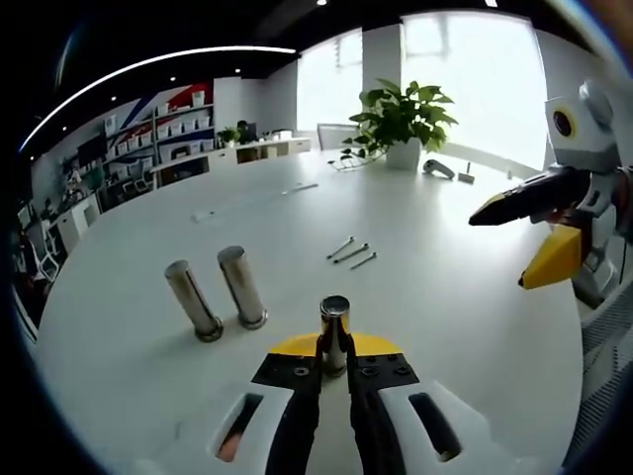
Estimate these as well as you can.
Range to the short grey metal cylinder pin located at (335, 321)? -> Maybe 4 inches.
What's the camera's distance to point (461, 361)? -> Around 5 inches.
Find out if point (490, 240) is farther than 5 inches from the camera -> yes
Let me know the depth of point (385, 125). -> Its depth is about 25 inches.
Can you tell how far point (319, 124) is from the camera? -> I'd estimate 57 inches.
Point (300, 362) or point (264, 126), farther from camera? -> Farther: point (264, 126)
